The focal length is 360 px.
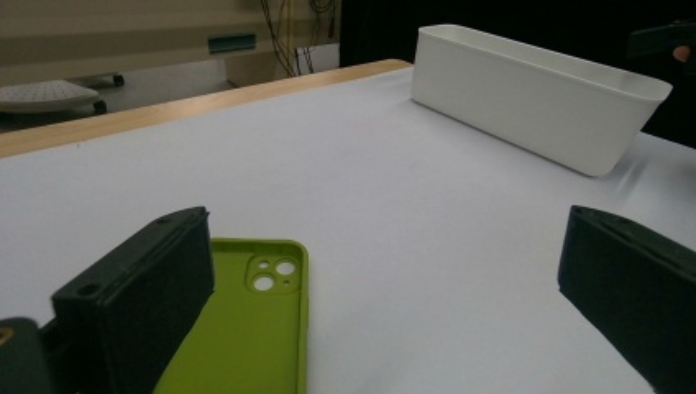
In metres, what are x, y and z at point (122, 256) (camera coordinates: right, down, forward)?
(-0.039, 0.011, 0.062)

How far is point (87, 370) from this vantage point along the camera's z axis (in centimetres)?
5.2

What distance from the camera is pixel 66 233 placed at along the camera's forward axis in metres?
0.239

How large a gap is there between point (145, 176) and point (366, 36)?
128.2 cm

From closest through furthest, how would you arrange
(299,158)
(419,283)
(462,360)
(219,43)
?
1. (462,360)
2. (419,283)
3. (299,158)
4. (219,43)

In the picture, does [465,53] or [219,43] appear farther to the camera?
[219,43]

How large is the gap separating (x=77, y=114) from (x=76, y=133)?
5.002 feet

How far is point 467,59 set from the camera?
0.422 m

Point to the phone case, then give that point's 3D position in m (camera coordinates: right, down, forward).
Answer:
[247, 327], at (-0.055, 0.073, 0.197)

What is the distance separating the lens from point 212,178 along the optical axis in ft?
1.016

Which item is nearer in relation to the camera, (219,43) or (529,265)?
(529,265)

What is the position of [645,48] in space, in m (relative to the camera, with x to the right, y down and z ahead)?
(0.314, -0.155, 0.370)

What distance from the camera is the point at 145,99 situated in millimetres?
1774

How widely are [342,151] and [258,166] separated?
0.294 ft

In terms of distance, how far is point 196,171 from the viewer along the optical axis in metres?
0.315

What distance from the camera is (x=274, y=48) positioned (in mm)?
1599

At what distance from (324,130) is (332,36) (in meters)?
1.528

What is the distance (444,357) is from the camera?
0.648 ft
